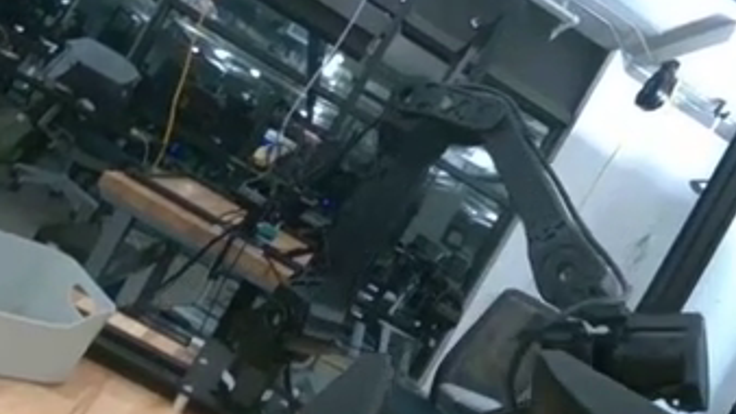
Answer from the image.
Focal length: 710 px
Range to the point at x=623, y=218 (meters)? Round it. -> 4.58 m
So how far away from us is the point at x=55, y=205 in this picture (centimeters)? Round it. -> 473 cm
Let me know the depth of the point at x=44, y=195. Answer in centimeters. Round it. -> 480 cm
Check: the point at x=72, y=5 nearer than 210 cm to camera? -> Nope
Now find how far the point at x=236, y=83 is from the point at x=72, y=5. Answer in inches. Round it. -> 42 in
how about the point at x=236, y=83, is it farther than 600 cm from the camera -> Nope
